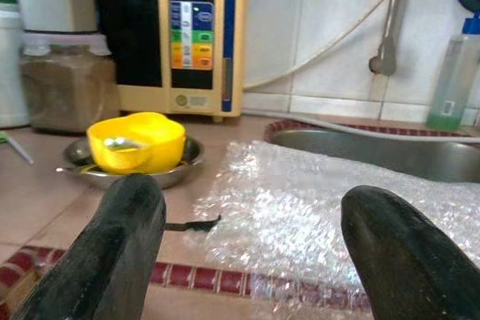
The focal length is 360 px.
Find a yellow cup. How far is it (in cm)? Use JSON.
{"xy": [147, 131], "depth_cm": 45.8}
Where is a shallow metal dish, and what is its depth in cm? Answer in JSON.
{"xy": [80, 164], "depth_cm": 39.5}
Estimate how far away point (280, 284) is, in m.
0.26
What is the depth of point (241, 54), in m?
0.58
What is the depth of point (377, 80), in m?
0.72
